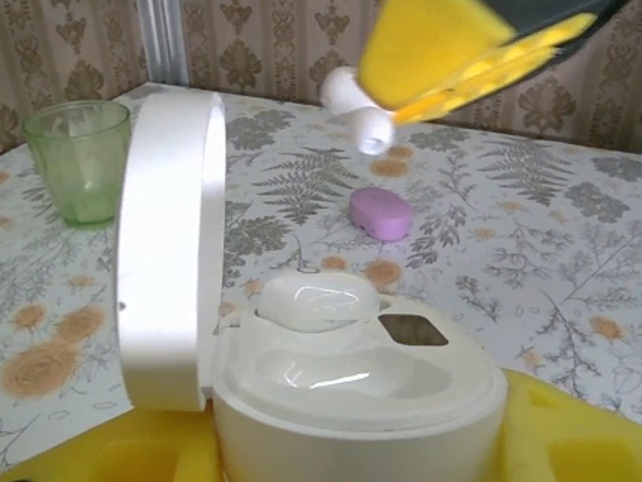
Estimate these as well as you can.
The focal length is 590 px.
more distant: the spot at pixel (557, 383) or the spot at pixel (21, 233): spot at pixel (21, 233)
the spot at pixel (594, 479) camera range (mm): 71
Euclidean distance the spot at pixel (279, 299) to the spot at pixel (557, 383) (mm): 322
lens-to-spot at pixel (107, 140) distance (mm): 469
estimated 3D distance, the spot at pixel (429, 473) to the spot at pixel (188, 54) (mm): 866
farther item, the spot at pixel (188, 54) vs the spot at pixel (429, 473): spot at pixel (188, 54)
